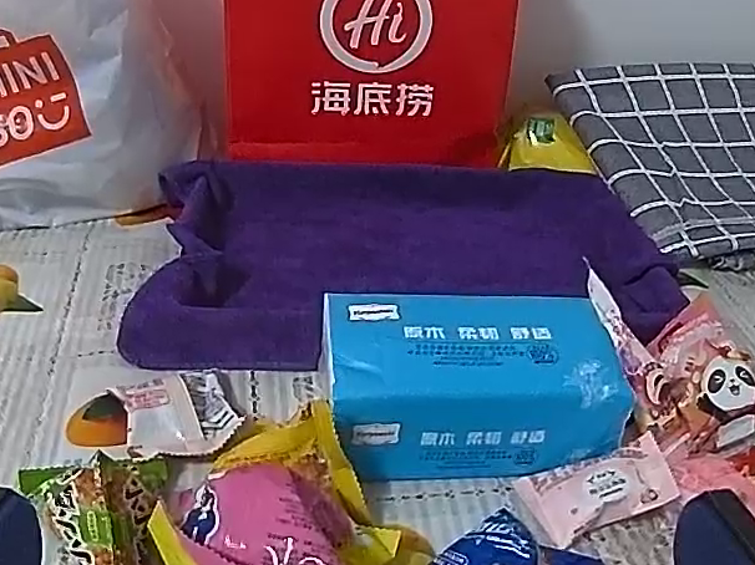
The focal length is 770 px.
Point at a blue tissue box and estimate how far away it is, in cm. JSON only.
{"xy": [445, 387], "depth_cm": 36.1}
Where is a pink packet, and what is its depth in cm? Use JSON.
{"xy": [569, 499], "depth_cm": 35.5}
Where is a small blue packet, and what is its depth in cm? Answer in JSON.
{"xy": [500, 561], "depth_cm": 32.4}
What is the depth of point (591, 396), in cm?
36.6
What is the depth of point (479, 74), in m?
0.587
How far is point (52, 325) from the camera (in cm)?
46.9
